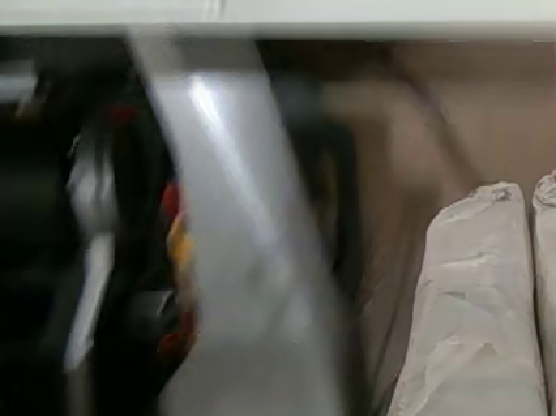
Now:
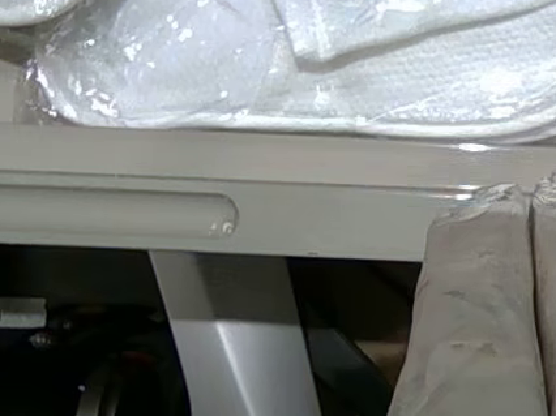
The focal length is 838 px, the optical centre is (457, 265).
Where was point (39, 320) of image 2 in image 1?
[31, 80]
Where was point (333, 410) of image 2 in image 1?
[303, 148]
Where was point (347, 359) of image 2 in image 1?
[313, 103]
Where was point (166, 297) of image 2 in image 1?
[142, 55]
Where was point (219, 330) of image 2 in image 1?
[195, 85]
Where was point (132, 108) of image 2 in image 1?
out of view
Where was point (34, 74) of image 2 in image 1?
out of view
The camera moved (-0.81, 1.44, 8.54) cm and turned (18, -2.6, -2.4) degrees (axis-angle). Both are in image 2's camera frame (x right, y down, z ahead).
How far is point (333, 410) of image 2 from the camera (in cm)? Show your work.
In image 1: (303, 148)
Lens distortion: small
With the camera's turn undone = (303, 148) rotated by (-18, 2.6, 2.4) degrees = (341, 408)
Parallax in x = 341 − 333 = 8 px, too small to triangulate
Depth by eye ≈ 59.3 cm
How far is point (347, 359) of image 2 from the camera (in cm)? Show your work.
In image 1: (313, 103)
Lens distortion: small
With the camera's turn undone = (313, 103) rotated by (-18, 2.6, 2.4) degrees = (355, 364)
Parallax in x = 355 − 347 = 8 px, too small to triangulate
Depth by eye ≈ 58.7 cm
